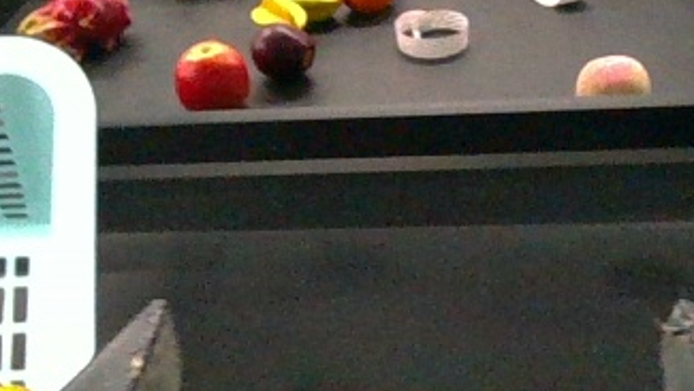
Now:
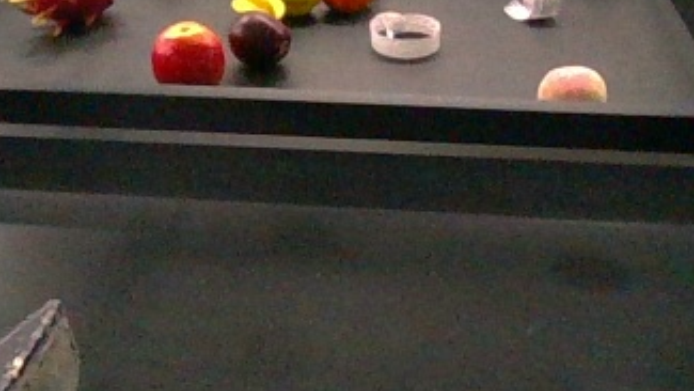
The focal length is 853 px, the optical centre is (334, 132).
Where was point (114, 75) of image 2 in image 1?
[138, 103]
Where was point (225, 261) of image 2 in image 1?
[269, 297]
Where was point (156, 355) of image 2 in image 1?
out of view
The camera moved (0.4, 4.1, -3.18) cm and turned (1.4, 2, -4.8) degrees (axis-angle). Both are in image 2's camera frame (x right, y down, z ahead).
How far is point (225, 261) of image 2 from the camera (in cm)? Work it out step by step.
In image 1: (269, 297)
Lens distortion: small
Without the rotation = (269, 297) rotated by (-1.4, -2, 4.8) degrees = (224, 312)
Parallax in y = 312 − 261 = 51 px
Pixels from centre = 312 − 132 = 180 px
Depth = (focal length × move down − pixels from centre × move ahead) / parallax = (853 × 4.1 − 180 × (-3.18)) / 51 = (3497.3 − (-572.4)) / 51 = 4069.7 / 51 = 79.8 cm
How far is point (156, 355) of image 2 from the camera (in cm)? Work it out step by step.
In image 1: out of view, so can't triangulate
Depth by eye ≈ 70.3 cm
